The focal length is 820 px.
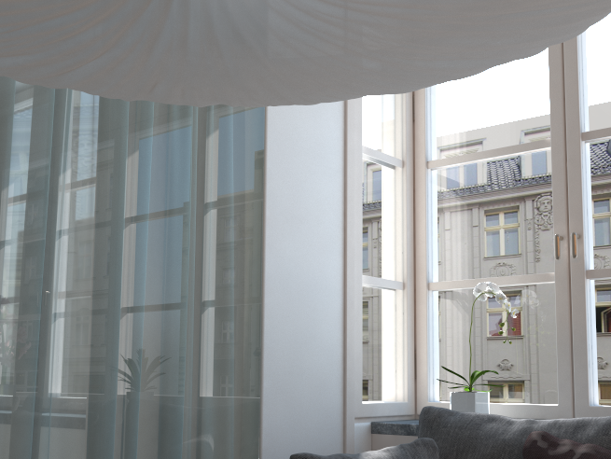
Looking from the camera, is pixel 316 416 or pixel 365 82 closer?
pixel 365 82

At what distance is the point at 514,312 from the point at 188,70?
6.88 feet

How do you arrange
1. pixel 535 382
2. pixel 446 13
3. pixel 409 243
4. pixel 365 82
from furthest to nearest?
pixel 535 382 → pixel 409 243 → pixel 365 82 → pixel 446 13

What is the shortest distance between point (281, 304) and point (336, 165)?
64 centimetres

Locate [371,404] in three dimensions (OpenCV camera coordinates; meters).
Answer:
(0.26, 0.69, 3.20)

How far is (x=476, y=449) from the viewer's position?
2.51 meters

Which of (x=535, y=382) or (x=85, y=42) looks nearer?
(x=85, y=42)

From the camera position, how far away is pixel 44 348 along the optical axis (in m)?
2.14

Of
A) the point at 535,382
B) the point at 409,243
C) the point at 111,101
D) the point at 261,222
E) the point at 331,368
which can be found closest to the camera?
the point at 111,101

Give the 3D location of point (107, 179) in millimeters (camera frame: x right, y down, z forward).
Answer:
(-559, -140, 2359)

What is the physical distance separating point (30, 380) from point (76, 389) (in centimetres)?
14

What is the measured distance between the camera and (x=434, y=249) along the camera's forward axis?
40.9 metres

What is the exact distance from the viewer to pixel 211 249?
264 cm

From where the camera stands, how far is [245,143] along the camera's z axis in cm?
282

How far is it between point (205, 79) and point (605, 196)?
62379mm

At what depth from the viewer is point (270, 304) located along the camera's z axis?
9.26ft

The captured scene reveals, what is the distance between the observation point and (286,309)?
9.46 ft

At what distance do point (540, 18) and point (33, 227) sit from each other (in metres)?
1.46

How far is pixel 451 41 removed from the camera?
1.20m

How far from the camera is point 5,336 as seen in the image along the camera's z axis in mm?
2060

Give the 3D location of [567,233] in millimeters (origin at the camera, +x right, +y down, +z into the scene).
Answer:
(1000, 16, 3127)

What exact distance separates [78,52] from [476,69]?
64 cm

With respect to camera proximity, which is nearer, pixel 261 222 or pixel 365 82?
pixel 365 82
